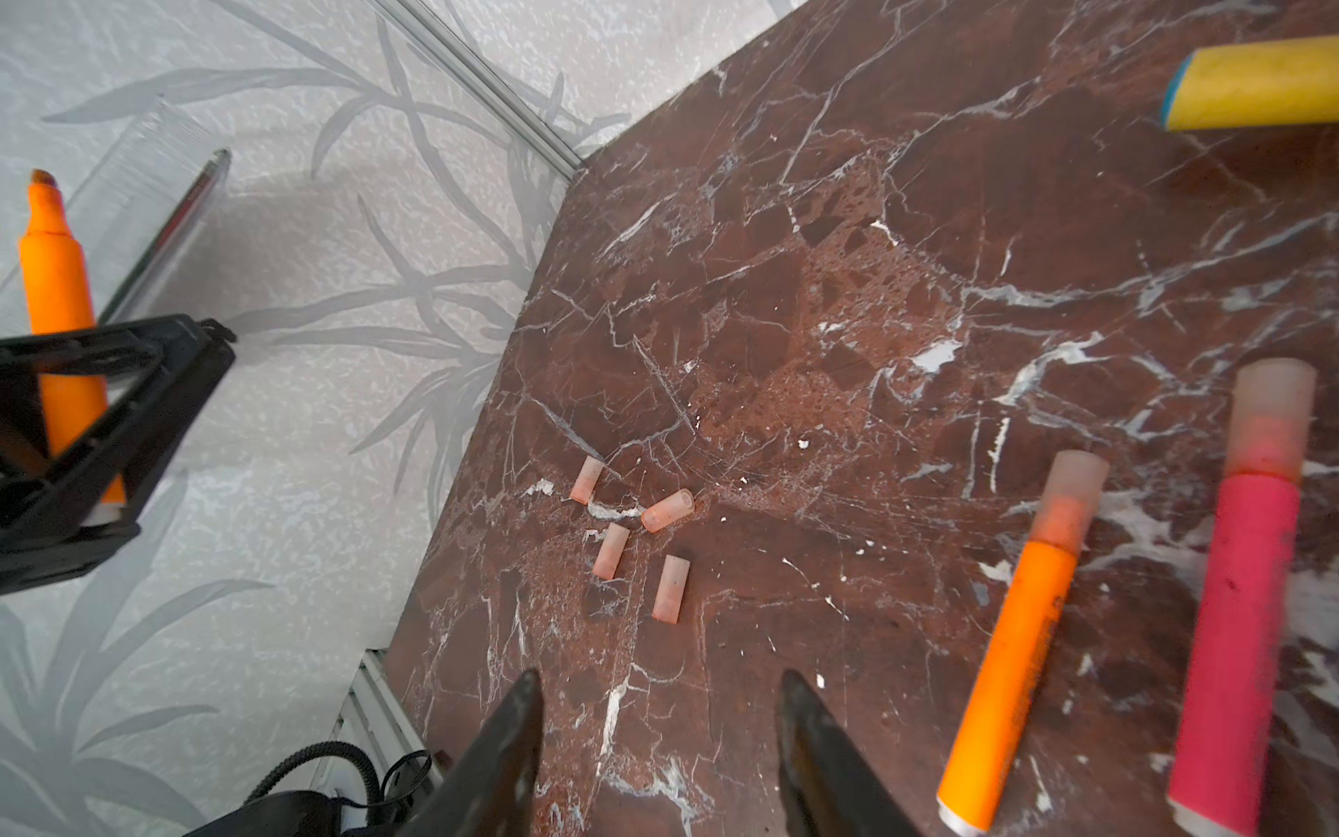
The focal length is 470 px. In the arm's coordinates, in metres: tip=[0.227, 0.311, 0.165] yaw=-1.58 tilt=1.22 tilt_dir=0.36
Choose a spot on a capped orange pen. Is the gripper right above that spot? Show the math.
Capped orange pen: at (1015, 637)
Spot straight below the gripper: (924, 725)
Gap right in the image ~ 0.043 m
Gap up in the image ~ 0.023 m
Image right, in the arm's axes = (cos(yaw), sin(yaw)) = (cos(-1.58), sin(-1.58)) = (-0.009, -1.000)
Image up, in the arm's axes = (-sin(yaw), cos(yaw)) = (1.000, -0.009)
Move = gap right * image right + gap up * image up = 0.043 * (-0.009, -1.000) + 0.023 * (1.000, -0.009) = (0.023, -0.043) m
Goal = tip + move = (0.227, 0.311) + (0.023, -0.043) = (0.250, 0.268) m
Length of the move = sqrt(0.023**2 + (-0.043)**2) = 0.049 m
Lined up (within 0.02 m)? 0.049 >= 0.02, so no
